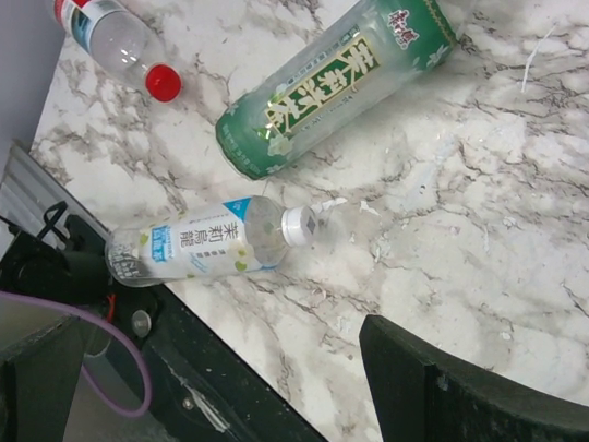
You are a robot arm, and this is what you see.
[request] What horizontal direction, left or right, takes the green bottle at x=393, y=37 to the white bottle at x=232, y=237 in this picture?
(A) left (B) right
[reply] A
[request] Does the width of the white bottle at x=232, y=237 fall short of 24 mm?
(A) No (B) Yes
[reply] A
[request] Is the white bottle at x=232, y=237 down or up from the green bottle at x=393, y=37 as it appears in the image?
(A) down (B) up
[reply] A
